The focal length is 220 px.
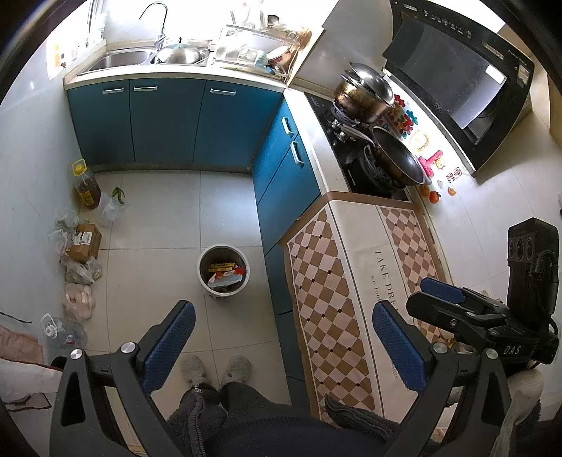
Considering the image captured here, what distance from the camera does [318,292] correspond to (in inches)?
25.76

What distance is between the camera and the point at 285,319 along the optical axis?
95.4 centimetres

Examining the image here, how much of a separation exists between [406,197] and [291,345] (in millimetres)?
874

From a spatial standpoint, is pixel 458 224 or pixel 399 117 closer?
pixel 458 224

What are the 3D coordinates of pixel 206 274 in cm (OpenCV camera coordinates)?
(-36.0, 17.8, 98.9)

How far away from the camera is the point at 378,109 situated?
2.551ft

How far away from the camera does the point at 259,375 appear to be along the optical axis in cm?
97.9

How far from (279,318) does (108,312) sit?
3.009 ft

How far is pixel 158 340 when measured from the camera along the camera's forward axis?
2.92 inches

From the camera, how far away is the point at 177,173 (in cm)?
131.5

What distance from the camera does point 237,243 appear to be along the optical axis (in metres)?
1.28

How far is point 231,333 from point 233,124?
1.14m

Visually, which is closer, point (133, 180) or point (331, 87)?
point (331, 87)

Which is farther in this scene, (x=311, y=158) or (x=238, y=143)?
(x=238, y=143)

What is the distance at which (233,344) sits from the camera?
1.01 meters

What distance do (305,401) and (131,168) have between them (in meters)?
1.71

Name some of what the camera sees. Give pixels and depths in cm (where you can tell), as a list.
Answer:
- counter (351, 281): 54.3 cm
- clear bottle (63, 332)
- wok (397, 160)
- round white trash bin (223, 270): 101.4 cm
- cardboard box (84, 243)
- oil bottle (86, 185)

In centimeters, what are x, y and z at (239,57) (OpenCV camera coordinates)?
(-19.8, -87.0, 75.4)
